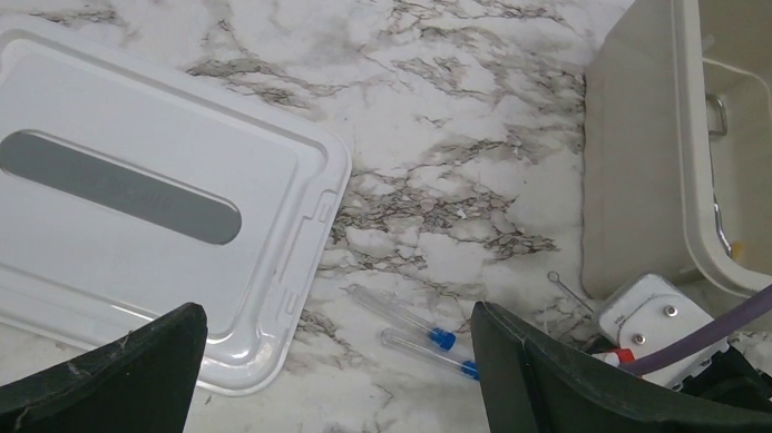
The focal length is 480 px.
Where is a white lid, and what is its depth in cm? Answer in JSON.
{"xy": [20, 242], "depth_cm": 31.4}
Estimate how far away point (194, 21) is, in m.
0.40
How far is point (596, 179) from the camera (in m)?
0.41
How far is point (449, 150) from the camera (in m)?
0.42
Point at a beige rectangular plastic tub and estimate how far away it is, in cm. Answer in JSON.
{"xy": [715, 41], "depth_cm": 43.7}
